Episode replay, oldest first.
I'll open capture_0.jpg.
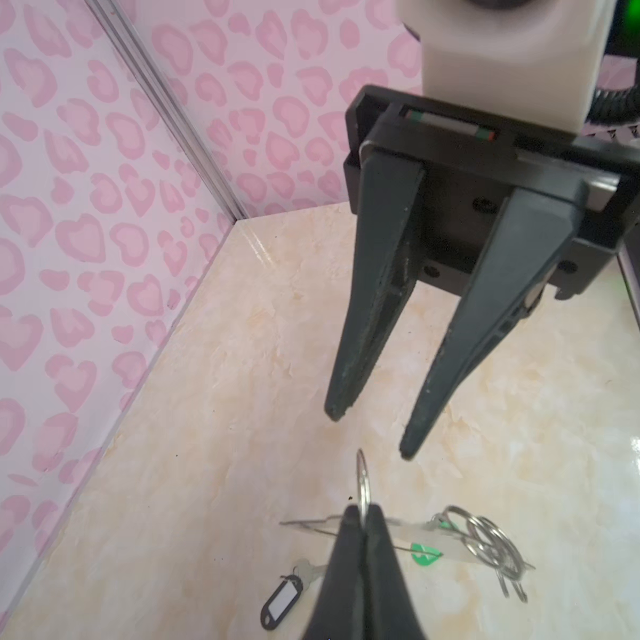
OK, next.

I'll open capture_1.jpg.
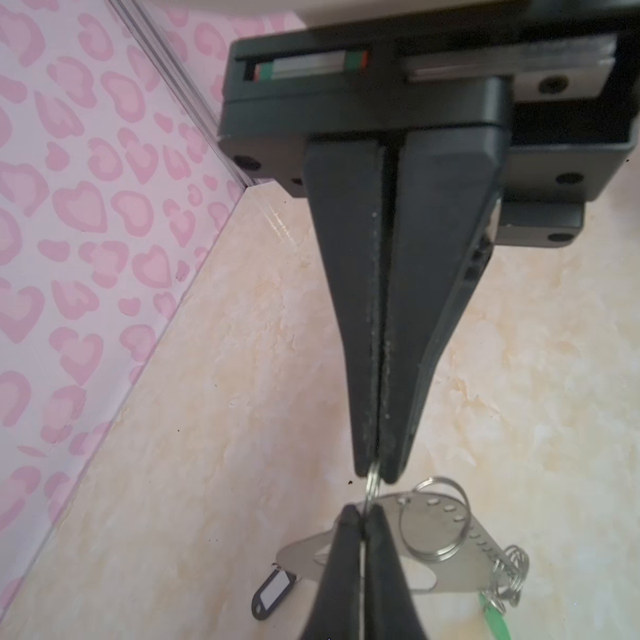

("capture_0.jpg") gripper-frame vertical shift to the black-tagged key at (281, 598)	down by 29.2 cm
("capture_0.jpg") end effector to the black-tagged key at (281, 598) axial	13.6 cm
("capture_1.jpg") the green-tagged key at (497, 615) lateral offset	right by 10.0 cm
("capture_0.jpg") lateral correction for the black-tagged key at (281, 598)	left
